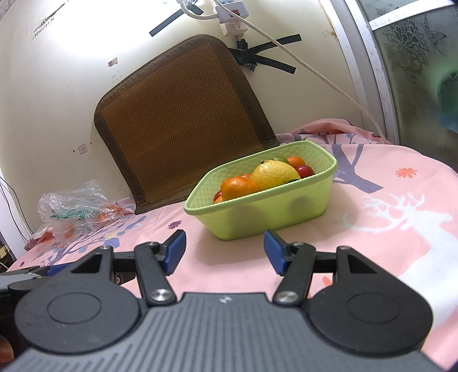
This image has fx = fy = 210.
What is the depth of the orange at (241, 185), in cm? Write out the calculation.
Real size ≈ 3.6 cm
Edge pixels: (221, 191), (253, 182)
Apparent size = √((253 − 221)² + (191 − 182)²) = 33 px
Distance = focal length × real size ÷ apparent size = 210 × 3.6 ÷ 33 = 22.9 cm
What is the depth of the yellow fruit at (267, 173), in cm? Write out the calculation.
Real size ≈ 5.1 cm
Edge pixels: (250, 179), (292, 167)
Apparent size = √((292 − 250)² + (179 − 167)²) = 44 px
Distance = focal length × real size ÷ apparent size = 210 × 5.1 ÷ 44 = 24.3 cm
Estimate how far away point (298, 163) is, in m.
0.29
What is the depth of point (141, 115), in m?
0.48
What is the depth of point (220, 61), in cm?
42.3
